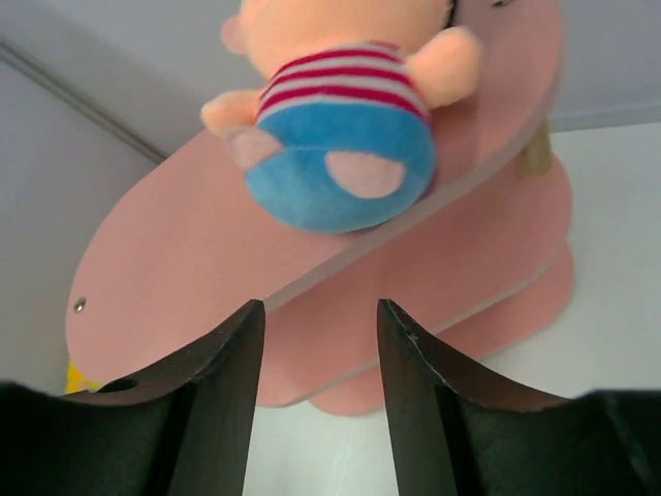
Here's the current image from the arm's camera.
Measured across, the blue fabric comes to 5 centimeters.
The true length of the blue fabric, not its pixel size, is 8 centimeters.
